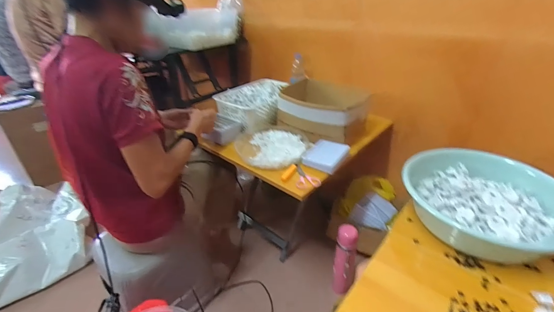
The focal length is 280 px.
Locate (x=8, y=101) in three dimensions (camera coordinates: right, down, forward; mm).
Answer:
(-1344, -274, 1375)

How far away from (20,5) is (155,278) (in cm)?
103.7

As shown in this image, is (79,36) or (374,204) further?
(374,204)

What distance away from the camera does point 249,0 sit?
122.3 centimetres

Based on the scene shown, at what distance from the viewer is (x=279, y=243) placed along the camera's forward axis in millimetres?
1118

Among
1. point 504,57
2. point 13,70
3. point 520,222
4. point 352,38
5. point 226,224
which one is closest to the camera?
point 520,222

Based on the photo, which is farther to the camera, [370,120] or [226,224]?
[226,224]

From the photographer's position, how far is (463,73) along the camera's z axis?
89.7cm

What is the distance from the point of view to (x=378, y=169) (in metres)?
1.268

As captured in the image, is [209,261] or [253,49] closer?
[209,261]

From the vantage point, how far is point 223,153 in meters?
0.881

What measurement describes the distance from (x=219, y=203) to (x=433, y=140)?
83.5 centimetres

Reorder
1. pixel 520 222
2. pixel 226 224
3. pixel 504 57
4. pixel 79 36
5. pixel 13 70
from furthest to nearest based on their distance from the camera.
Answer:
1. pixel 13 70
2. pixel 226 224
3. pixel 504 57
4. pixel 79 36
5. pixel 520 222

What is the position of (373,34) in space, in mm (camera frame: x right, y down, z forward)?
(339, -429, 971)

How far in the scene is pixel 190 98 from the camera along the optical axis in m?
1.396

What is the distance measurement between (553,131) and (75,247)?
166.7 cm

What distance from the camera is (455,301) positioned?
18.53 inches

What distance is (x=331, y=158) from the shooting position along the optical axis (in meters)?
0.811

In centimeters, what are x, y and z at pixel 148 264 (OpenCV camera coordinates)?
(-36.6, 30.8, 80.2)

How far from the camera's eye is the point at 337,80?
1.143 metres

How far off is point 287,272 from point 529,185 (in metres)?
0.777

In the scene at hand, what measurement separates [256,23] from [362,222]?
97.6 cm

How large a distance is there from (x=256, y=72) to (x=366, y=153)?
0.666m
